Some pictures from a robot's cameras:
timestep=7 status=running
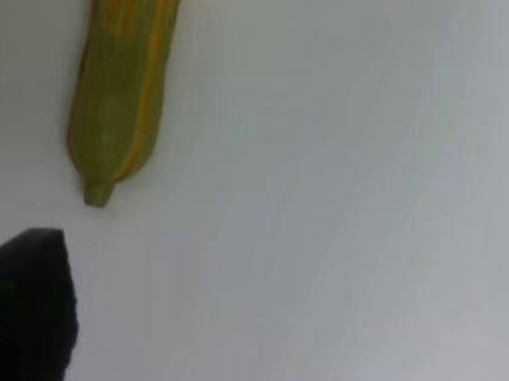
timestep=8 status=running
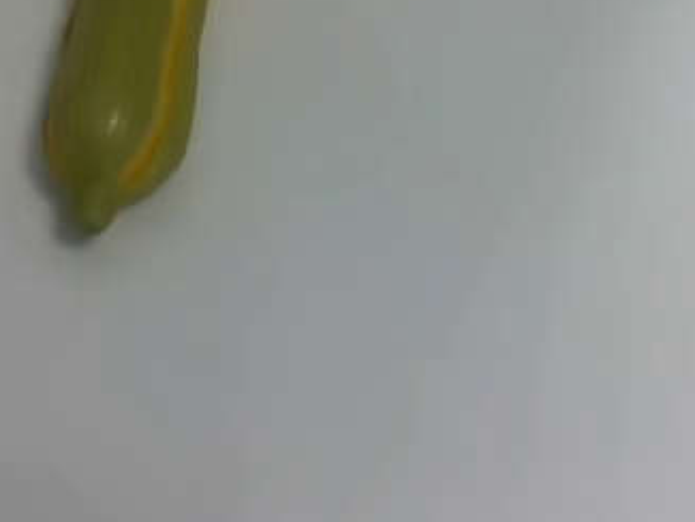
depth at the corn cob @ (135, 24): 460 mm
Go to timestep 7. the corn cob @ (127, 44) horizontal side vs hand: Left
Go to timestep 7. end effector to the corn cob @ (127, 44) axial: 303 mm
